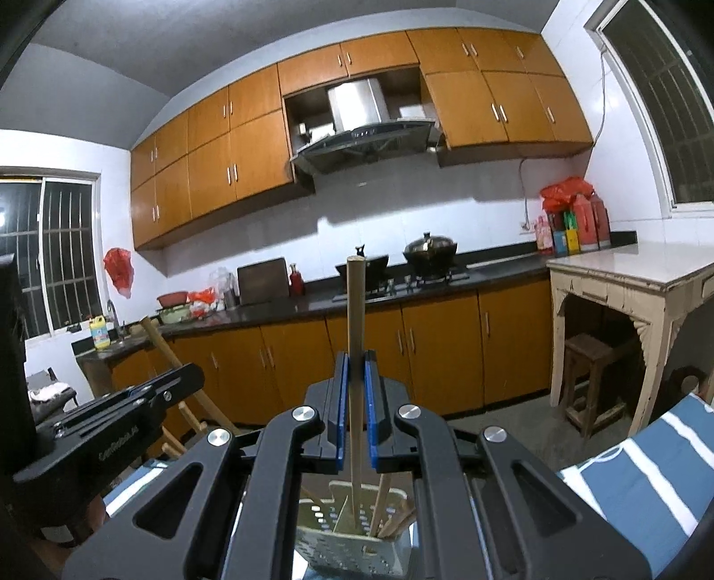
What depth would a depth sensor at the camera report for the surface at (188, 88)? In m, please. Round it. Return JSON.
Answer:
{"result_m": 1.5}
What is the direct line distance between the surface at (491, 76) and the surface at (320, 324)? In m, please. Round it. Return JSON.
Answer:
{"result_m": 1.9}
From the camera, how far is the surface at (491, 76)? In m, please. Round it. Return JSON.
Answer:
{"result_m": 1.2}
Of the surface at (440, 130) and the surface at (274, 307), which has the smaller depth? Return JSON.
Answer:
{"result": "surface at (440, 130)"}
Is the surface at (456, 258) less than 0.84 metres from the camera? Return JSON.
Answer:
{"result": false}
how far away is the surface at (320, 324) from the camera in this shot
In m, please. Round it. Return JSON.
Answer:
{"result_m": 1.4}
